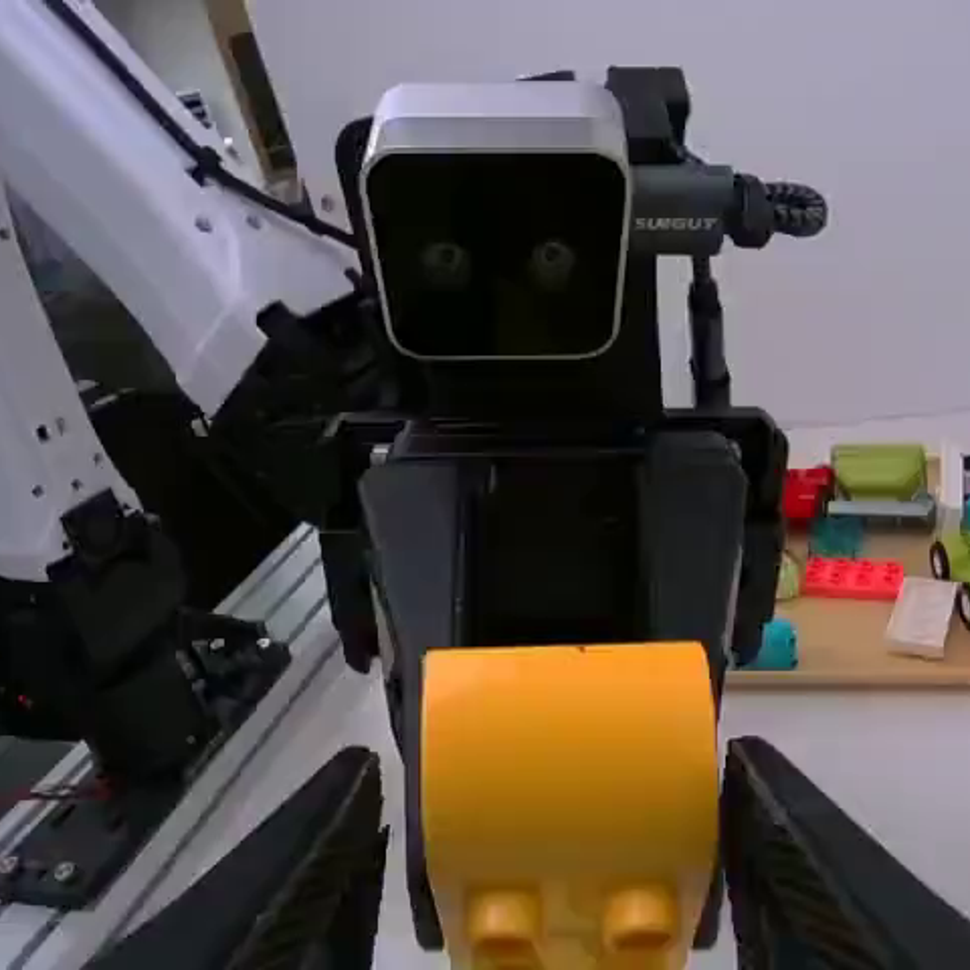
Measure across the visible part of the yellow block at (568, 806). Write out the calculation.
Physical size ≈ 3.1 cm
Edges: (423, 806), (716, 806)
Apparent size = 716 - 423 = 293 px
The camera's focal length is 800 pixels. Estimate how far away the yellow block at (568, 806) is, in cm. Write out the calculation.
Depth = focal length × physical size / apparent size = 800 × 3.1 / 293 = 8.5 cm
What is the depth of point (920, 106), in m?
0.636
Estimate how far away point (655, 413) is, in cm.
16.8
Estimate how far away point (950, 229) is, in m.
0.672
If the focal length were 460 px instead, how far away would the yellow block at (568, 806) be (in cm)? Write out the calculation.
Depth = focal length × physical size / apparent size = 460 × 3.1 / 293 = 4.9 cm
